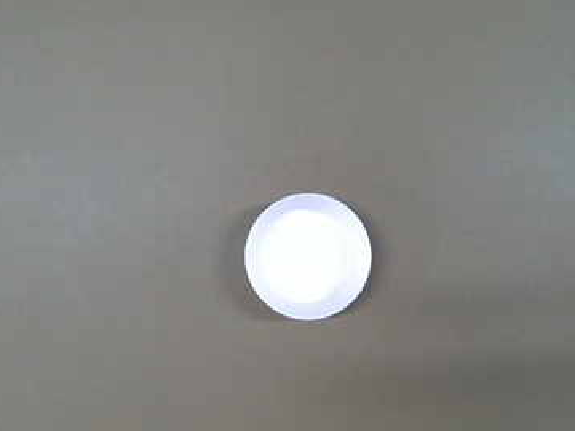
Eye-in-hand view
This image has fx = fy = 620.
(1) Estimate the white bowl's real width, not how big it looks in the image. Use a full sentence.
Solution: The real width of the white bowl is roughly 12.7 centimetres.
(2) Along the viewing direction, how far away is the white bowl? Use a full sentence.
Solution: The z-distance from the camera to the white bowl is 62.7 centimetres.
